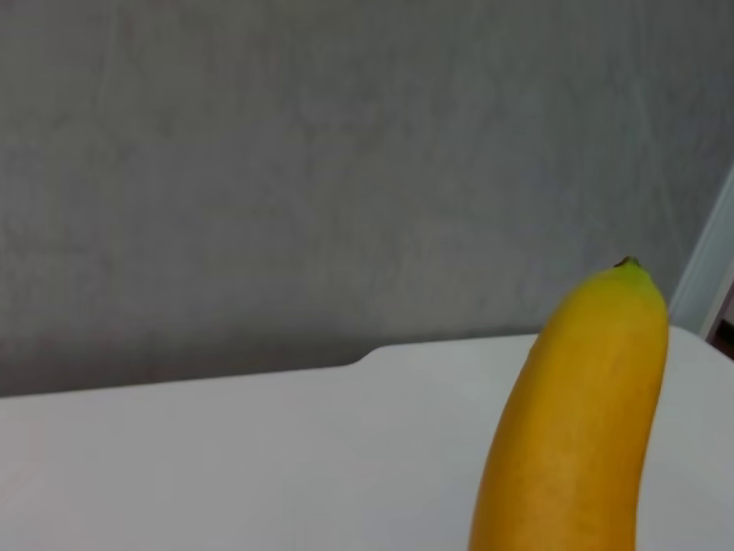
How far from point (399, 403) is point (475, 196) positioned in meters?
0.181

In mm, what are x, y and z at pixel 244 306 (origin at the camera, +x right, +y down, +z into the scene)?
(-97, 24, 591)

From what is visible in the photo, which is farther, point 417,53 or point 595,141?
point 595,141

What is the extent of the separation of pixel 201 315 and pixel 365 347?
15.5cm

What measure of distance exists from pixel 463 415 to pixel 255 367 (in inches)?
6.97

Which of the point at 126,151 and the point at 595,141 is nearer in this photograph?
the point at 126,151

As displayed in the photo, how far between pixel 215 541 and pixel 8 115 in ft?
0.908

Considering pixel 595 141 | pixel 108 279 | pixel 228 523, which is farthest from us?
pixel 595 141

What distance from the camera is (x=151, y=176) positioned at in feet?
1.652

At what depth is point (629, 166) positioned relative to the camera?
0.671m

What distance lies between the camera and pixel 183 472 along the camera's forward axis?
1.543 feet

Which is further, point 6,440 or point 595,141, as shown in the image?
point 595,141

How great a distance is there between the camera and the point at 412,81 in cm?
54.5

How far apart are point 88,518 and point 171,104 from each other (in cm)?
25.6

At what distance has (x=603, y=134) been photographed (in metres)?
0.637

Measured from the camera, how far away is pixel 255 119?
514mm

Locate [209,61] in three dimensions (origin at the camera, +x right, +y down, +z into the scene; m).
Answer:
(-0.100, -0.136, 0.480)

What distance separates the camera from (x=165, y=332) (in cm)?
57.2

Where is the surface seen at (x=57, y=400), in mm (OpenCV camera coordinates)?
(-203, 82, 494)

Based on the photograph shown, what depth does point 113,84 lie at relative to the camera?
0.462 meters

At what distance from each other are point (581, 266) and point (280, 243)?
0.988 feet

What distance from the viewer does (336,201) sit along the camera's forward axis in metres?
0.572

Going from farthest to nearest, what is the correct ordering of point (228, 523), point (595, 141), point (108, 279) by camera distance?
1. point (595, 141)
2. point (108, 279)
3. point (228, 523)
